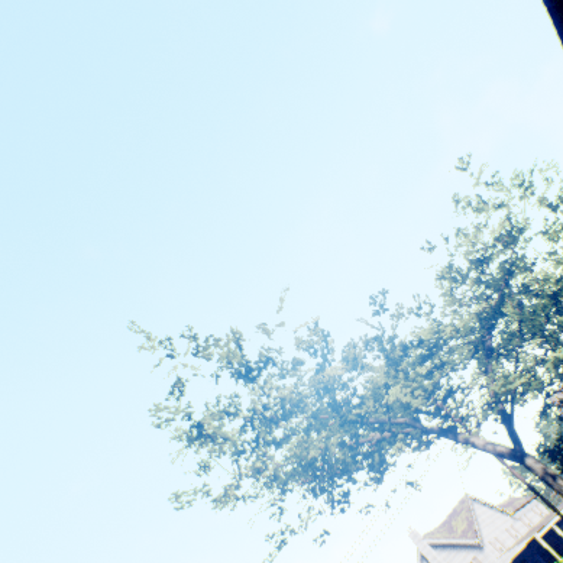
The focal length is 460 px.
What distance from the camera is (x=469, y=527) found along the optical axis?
44.1 m

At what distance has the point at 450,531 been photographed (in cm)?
4628

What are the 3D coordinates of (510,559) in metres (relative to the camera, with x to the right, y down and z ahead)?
(22.39, 26.99, 39.70)

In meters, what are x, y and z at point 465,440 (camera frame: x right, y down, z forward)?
(6.06, 5.20, 13.83)

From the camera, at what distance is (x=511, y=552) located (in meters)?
39.7

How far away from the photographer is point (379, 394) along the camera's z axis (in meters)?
14.4

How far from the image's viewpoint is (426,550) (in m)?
45.2

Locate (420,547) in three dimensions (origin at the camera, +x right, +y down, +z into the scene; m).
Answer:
(15.38, 28.93, 45.73)

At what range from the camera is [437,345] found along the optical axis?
613 inches

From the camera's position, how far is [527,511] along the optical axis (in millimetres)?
51972

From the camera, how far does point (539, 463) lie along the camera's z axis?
39.5 feet

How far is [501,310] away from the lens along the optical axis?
14.2 m
